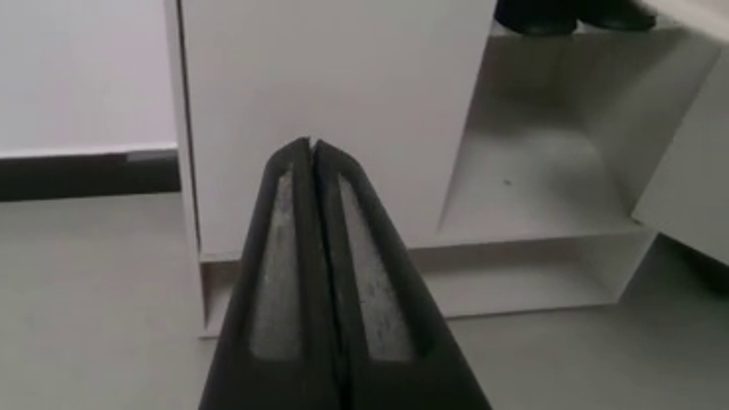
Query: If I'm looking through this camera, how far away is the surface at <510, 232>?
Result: 66.9 centimeters
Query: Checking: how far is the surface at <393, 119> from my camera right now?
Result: 52.9 centimeters
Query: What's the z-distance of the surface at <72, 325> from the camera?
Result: 66.5 centimeters
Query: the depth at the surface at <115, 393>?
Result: 62.2 centimeters
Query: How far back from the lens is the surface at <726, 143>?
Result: 60.0 centimeters
